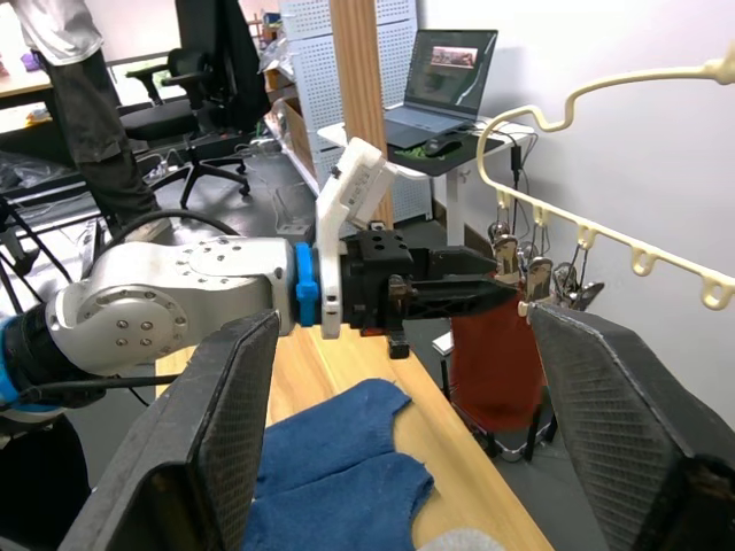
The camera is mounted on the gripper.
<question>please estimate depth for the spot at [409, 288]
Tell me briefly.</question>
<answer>The camera sees the spot at [409, 288] at a depth of 27 cm.</answer>
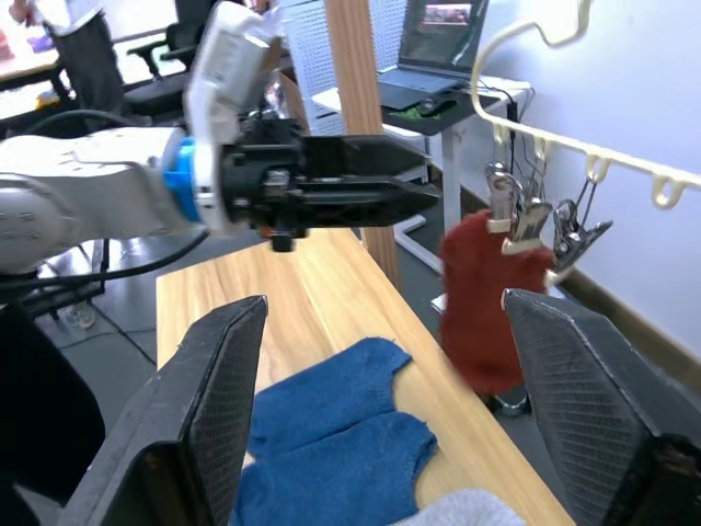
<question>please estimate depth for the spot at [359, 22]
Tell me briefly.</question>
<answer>The camera sees the spot at [359, 22] at a depth of 47 cm.</answer>
